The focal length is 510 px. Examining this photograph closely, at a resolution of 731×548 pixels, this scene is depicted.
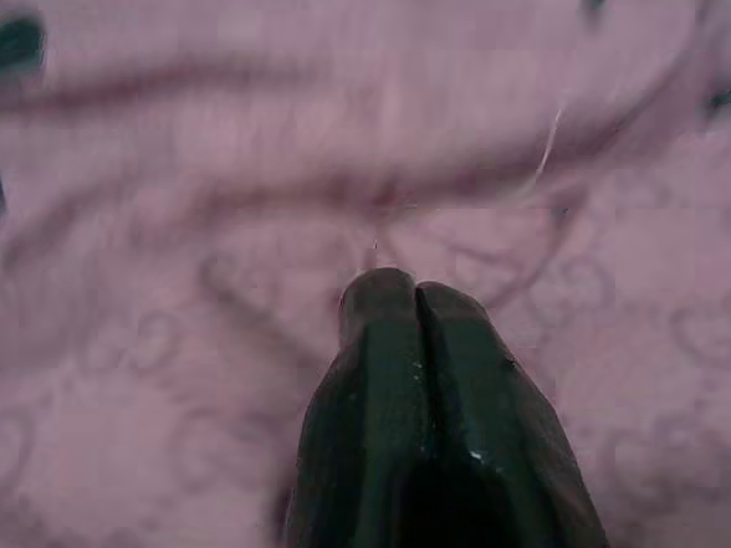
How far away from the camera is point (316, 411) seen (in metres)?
0.065

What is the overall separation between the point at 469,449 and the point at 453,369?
11 mm

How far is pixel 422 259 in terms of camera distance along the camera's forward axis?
4.96 inches

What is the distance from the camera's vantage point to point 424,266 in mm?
125

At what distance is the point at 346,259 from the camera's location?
0.126m

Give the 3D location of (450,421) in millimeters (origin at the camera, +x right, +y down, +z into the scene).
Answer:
(10, 17, 59)

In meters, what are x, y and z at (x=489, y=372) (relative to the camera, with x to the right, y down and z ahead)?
(0.016, 0.013, 0.065)

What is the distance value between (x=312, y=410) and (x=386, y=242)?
0.069 meters

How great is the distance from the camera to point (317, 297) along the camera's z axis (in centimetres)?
11.7

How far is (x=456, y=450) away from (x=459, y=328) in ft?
0.063

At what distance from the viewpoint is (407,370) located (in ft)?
0.207

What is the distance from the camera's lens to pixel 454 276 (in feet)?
0.397

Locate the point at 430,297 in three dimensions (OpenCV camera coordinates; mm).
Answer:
(11, 4, 82)

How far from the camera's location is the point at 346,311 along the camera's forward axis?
87 millimetres

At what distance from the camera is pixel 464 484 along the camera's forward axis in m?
0.057
